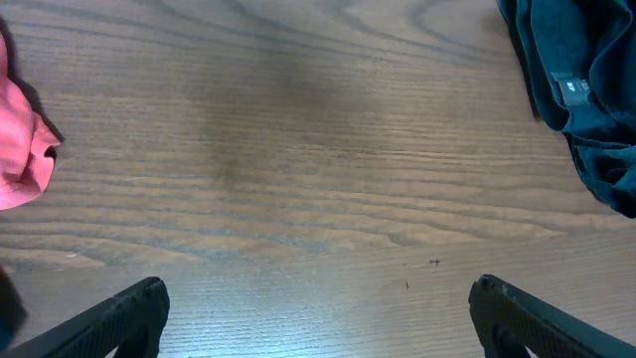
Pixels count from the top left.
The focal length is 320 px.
Prompt: fingertip offset to the blue garment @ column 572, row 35 in gripper frame (inches)?
Response: Right 10.7 inches, then up 2.4 inches, then forward 12.1 inches

